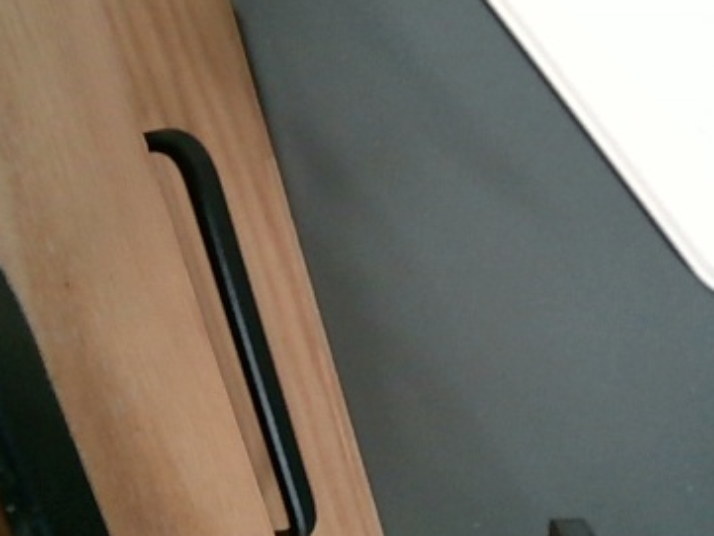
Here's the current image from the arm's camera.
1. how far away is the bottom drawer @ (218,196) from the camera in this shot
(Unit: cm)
approximately 26.5 centimetres
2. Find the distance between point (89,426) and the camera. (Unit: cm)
approximately 19.1 centimetres
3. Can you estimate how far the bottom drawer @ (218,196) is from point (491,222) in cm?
approximately 15.4 centimetres
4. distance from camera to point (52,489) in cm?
approximately 12.2 centimetres
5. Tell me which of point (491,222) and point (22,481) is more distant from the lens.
point (491,222)
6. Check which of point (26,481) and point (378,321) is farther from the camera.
point (378,321)
